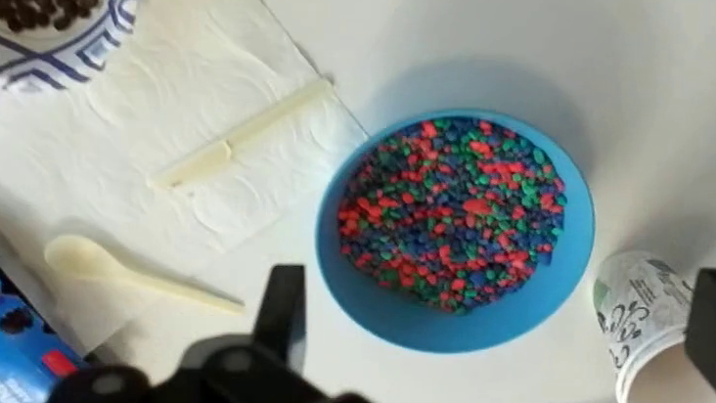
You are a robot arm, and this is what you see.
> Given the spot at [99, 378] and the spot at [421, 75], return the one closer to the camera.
spot at [99, 378]
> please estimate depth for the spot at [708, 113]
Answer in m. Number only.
0.485
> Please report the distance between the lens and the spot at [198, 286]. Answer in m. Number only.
0.542
